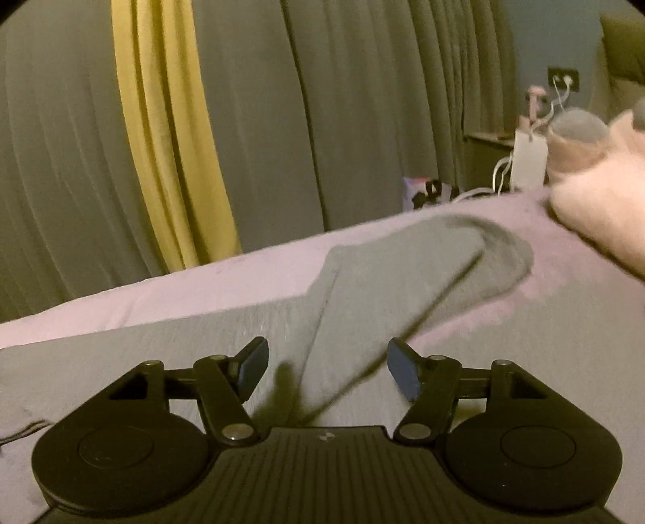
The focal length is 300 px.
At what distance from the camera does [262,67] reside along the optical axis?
0.796m

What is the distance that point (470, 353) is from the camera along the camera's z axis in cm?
18.6

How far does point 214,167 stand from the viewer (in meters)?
0.940

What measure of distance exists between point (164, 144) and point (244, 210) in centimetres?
38.0

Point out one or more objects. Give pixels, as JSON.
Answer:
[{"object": "pant leg", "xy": [403, 274]}, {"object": "pale pillow", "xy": [605, 194]}]

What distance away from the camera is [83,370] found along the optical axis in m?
0.212

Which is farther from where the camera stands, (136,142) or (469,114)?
(469,114)

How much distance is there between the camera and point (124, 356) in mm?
227

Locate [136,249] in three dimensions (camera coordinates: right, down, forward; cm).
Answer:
(-75.3, -10.4, 102.3)

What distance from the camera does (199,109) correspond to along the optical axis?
0.810 meters

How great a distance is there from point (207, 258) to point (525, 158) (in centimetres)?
118.5

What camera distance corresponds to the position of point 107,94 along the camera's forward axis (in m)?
0.693

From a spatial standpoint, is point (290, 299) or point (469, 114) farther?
point (469, 114)

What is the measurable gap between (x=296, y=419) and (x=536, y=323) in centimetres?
19.4

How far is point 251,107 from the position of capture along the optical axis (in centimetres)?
86.2

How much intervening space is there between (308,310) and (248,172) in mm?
864

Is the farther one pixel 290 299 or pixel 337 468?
pixel 290 299

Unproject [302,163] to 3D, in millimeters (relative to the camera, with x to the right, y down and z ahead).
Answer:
(-82, -395, 1001)
